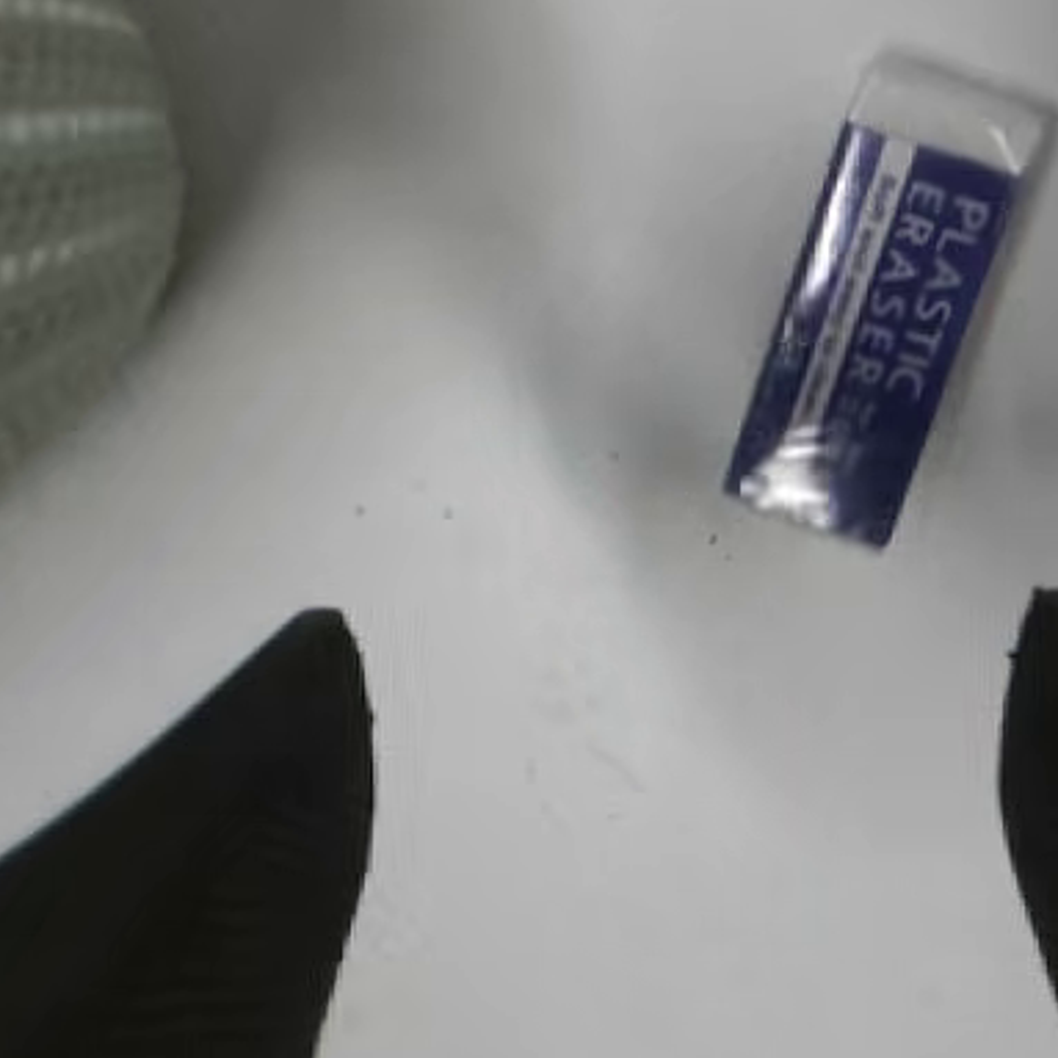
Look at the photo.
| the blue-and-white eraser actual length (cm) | 4.9 |
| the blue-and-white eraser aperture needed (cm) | 1.8 |
